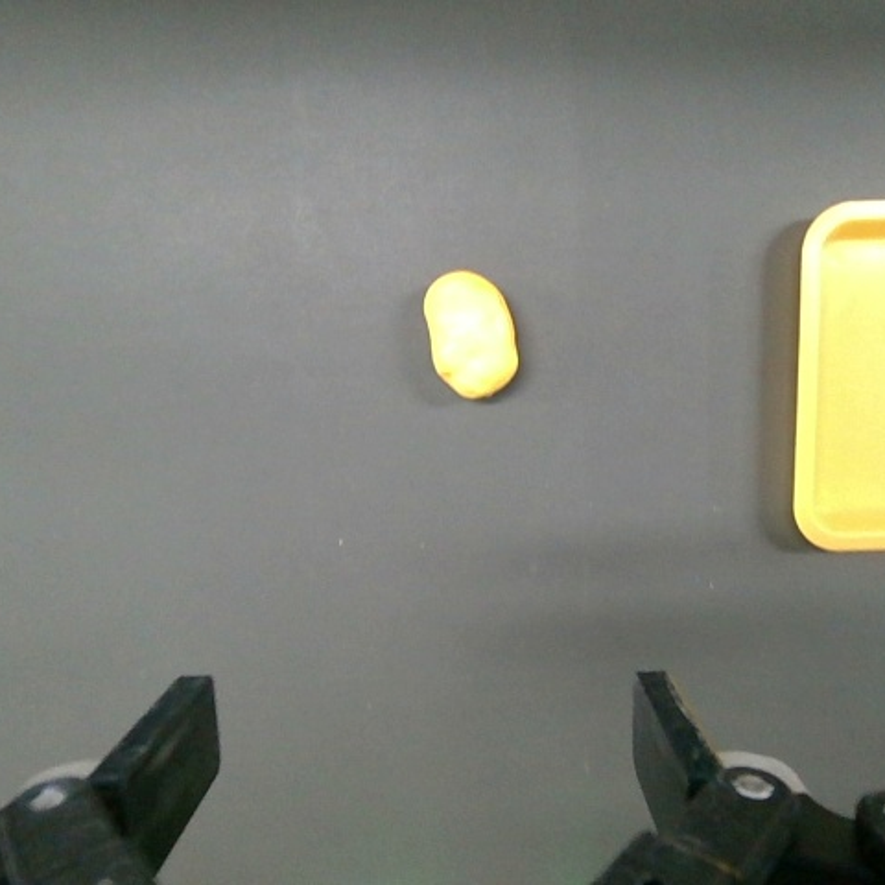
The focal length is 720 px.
Shift the hand to face the potato at <469, 318>: how much over and up or down, in centimetres?

Correction is 0.7 cm to the right and 12.6 cm up.

I need the approach-axis distance from the fingertips to the potato at <469, 318>. (Unit: centimetres)

Roughly 36.1 cm ahead of the tips.

